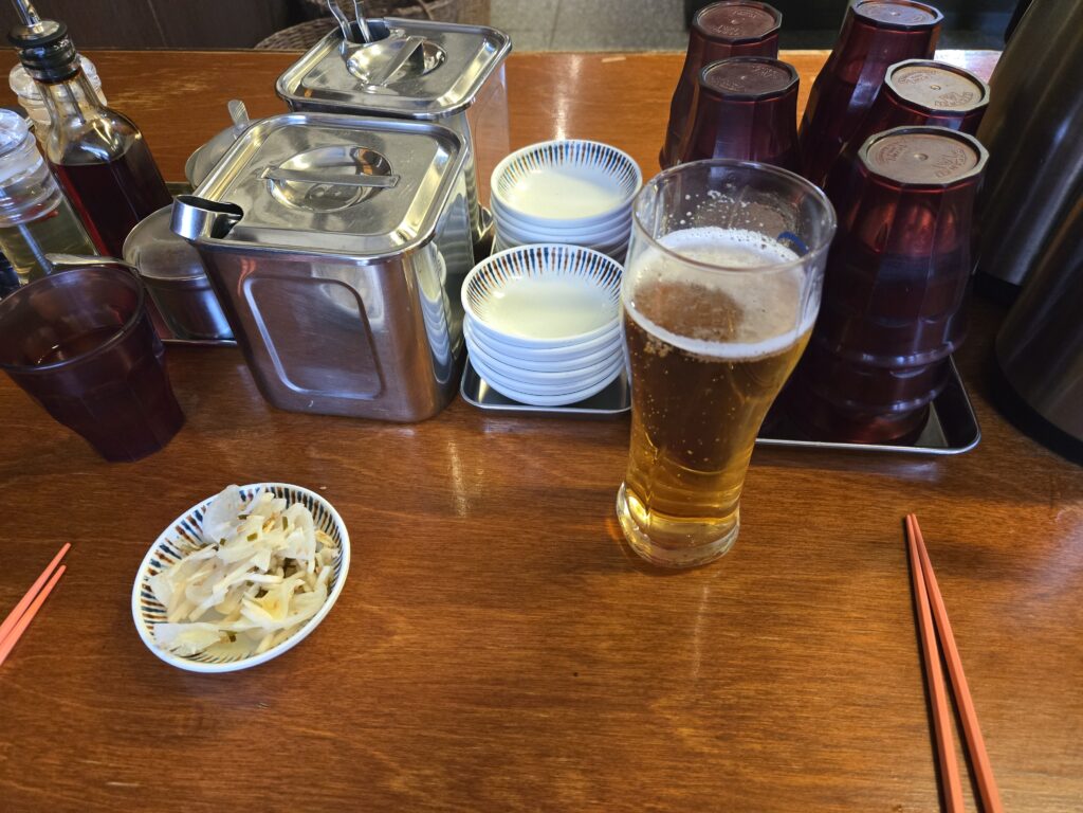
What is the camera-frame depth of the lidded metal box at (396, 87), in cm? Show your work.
Edges: (276, 82), (490, 240)
True size across the view: about 18.7 cm
Size in the image = sqrt((490 - 276)^2 + (240 - 82)^2) = 266 px
Focal length: about 720 px
Depth = focal length * true size / size in the image = 720 * 18.7 / 266 = 50.6 cm
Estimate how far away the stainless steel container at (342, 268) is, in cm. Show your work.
Edges: (323, 113), (325, 415)
True size across the view: about 17.5 cm
Size in the image = sqrt((325 - 323)^2 + (415 - 113)^2) = 302 px
Depth = focal length * true size / size in the image = 720 * 17.5 / 302 = 41.7 cm
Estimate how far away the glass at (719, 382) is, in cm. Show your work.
Edges: (744, 161), (678, 566)
True size across the view: about 17.2 cm
Size in the image = sqrt((744 - 678)^2 + (566 - 161)^2) = 410 px
Depth = focal length * true size / size in the image = 720 * 17.2 / 410 = 30.2 cm
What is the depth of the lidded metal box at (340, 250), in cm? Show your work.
Edges: (322, 113), (322, 414)
True size across the view: about 17.4 cm
Size in the image = 414 - 113 = 301 px
Depth = focal length * true size / size in the image = 720 * 17.4 / 301 = 41.6 cm
